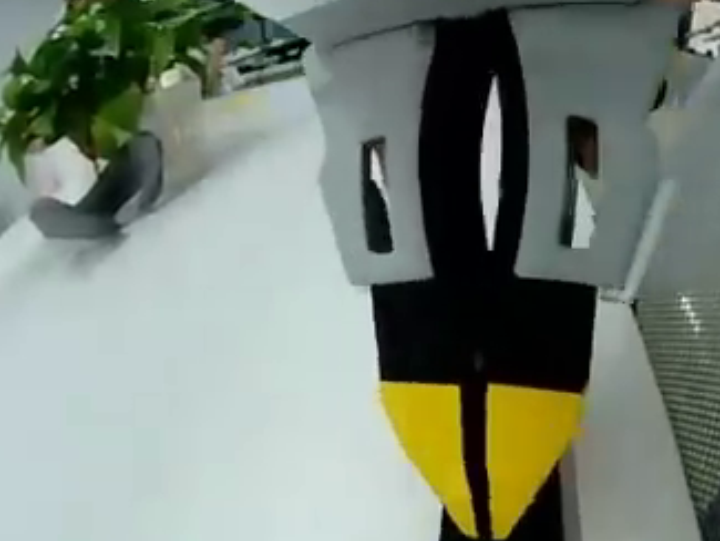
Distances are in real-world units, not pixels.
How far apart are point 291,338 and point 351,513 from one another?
0.109 meters

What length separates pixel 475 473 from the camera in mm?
105

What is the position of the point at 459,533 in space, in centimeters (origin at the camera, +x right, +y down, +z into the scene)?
(2.6, 7.5, 11.8)

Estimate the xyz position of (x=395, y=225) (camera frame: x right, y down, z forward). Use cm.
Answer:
(0.8, -1.0, 10.5)

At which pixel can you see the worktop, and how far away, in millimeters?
[151, 513], 164 millimeters

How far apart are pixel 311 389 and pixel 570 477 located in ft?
0.381

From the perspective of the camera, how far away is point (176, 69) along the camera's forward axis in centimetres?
50.2

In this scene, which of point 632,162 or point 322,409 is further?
point 322,409

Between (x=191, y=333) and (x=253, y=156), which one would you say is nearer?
(x=191, y=333)

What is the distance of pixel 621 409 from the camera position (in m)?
0.155

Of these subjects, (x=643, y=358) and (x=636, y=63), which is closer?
(x=636, y=63)

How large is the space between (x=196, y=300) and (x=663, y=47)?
0.285 metres

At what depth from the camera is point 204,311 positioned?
0.283 metres

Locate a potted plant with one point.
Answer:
(96, 69)

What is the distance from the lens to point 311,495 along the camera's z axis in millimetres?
155

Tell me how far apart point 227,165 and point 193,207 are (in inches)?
5.33

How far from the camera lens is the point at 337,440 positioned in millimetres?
175

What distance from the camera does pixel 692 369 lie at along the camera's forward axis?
18.2 cm

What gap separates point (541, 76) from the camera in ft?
0.275
